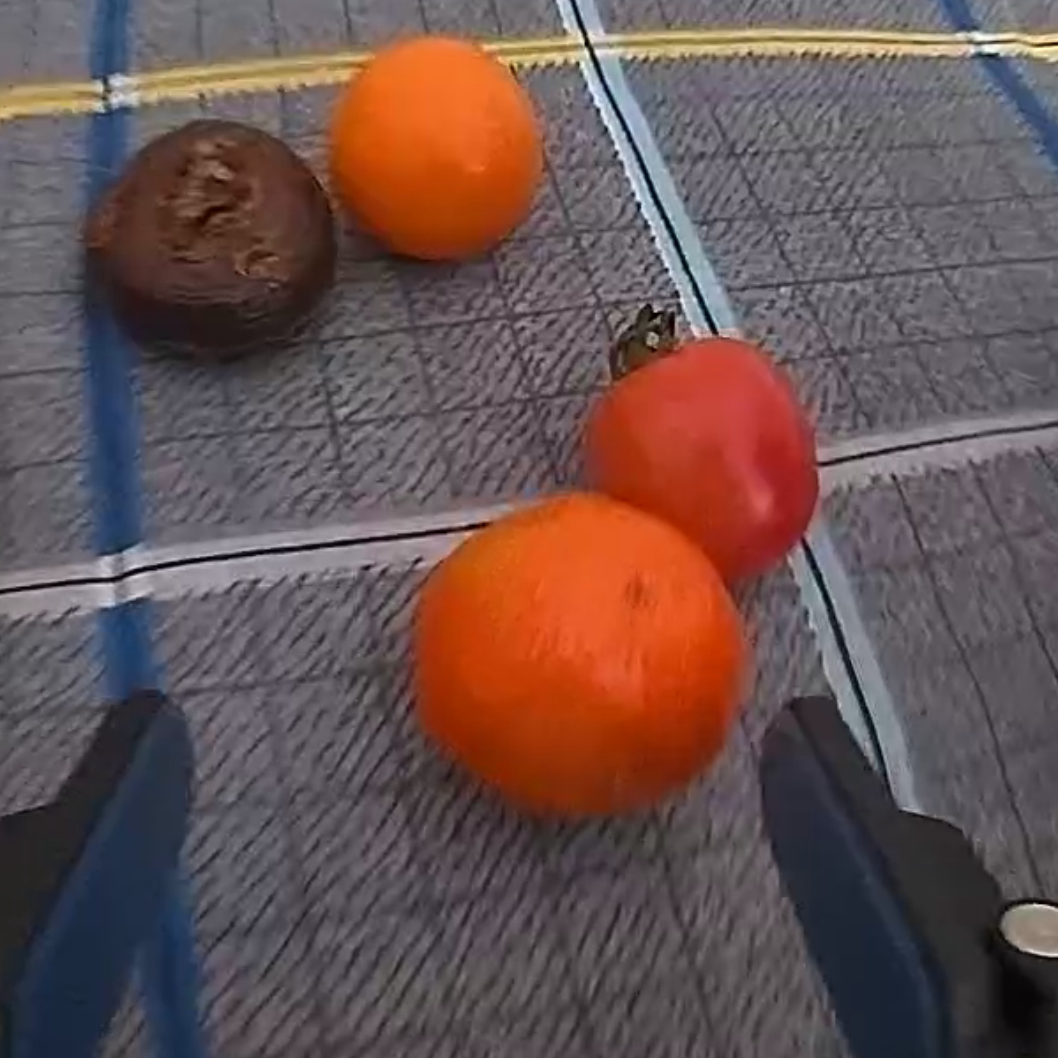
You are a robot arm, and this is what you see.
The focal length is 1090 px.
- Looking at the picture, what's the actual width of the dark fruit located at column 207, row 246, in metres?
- About 0.039 m, judging by the image.
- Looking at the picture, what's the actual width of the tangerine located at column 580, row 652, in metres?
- About 0.040 m, judging by the image.
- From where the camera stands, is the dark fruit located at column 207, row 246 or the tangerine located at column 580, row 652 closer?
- The tangerine is closer to the camera.
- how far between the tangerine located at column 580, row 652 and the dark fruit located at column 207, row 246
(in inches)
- I get 3.4 in.
